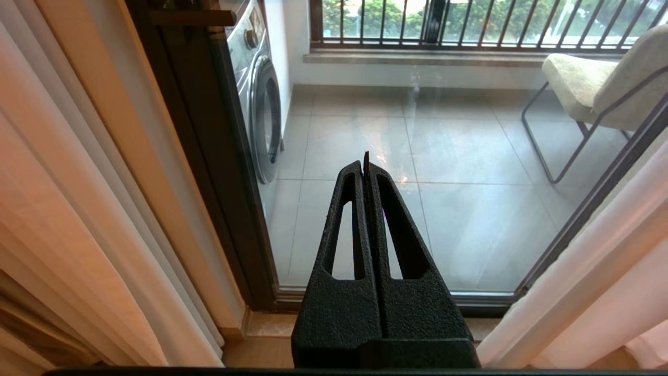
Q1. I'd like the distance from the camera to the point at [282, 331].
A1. 1141 millimetres

